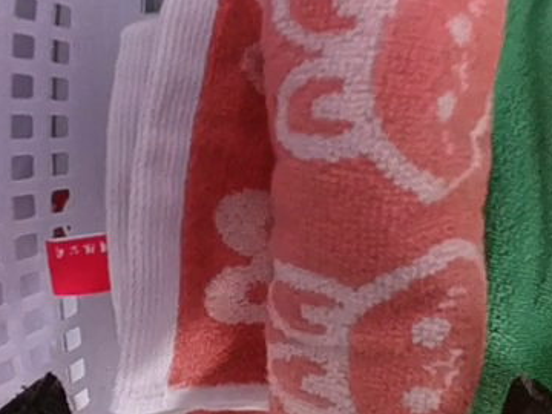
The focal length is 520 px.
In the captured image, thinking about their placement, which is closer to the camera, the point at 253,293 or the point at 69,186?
the point at 253,293

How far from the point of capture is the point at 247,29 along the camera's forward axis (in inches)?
4.35

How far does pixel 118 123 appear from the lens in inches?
4.84

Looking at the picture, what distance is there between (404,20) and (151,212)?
0.069m

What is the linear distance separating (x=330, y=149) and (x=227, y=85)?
0.104 ft

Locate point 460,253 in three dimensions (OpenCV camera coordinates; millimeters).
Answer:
(36, 10, 97)

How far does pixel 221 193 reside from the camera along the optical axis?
0.118 m

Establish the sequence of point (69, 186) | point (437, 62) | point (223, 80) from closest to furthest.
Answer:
point (437, 62), point (223, 80), point (69, 186)

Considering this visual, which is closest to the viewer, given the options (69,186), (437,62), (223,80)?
(437,62)

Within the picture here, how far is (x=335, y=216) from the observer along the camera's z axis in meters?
0.098

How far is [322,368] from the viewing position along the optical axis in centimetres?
10.4

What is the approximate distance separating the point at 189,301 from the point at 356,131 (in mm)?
57

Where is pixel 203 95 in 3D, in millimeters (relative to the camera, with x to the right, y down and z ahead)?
(-16, -25, 114)

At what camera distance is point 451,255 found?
0.097 meters

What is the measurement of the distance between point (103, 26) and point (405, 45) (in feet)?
0.327

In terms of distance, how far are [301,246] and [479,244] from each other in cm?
3.7

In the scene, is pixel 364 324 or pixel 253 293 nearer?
pixel 364 324

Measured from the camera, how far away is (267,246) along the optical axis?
119mm

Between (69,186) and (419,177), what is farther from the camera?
(69,186)

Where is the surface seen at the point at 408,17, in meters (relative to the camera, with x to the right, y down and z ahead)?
(0.024, -0.034, 0.088)

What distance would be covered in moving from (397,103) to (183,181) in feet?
0.171

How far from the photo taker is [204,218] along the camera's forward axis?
0.390 feet

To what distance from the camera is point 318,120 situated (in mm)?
95
